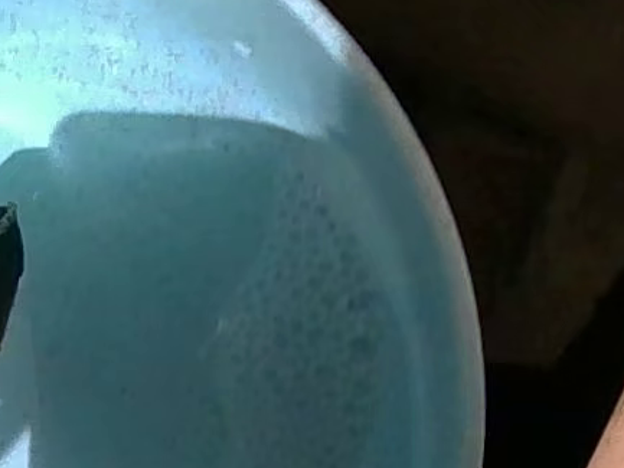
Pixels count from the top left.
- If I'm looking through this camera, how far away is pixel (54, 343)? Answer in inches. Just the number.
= 5.5
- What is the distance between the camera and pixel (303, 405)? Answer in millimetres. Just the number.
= 136
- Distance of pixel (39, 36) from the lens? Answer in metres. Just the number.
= 0.126
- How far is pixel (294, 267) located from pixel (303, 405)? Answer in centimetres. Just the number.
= 2.0
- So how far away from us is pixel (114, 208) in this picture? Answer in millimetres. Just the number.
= 138
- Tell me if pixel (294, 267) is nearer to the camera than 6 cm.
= no
